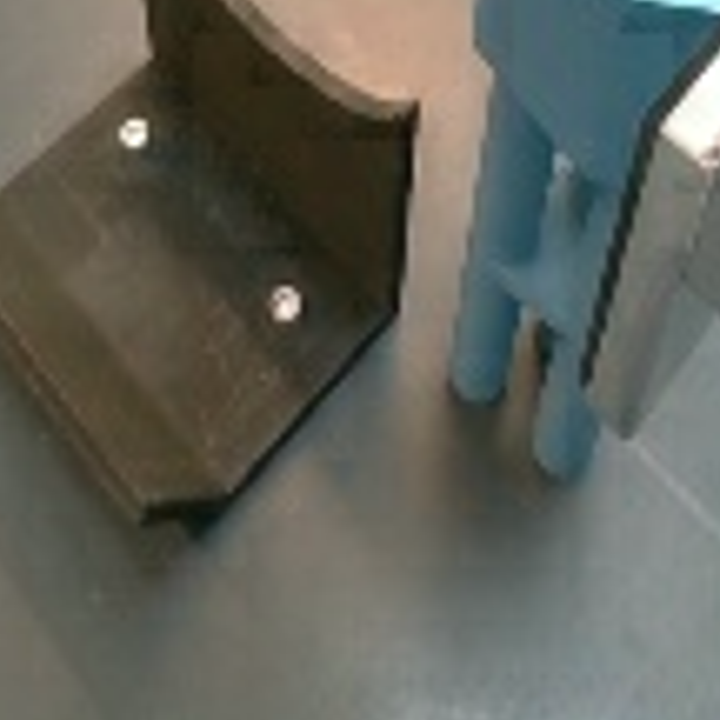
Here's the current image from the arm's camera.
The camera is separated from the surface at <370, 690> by 291 mm.
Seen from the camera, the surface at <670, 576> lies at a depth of 309 mm.
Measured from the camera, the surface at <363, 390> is 330 mm away.
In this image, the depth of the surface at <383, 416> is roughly 326 mm.
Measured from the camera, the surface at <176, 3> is 342 mm away.
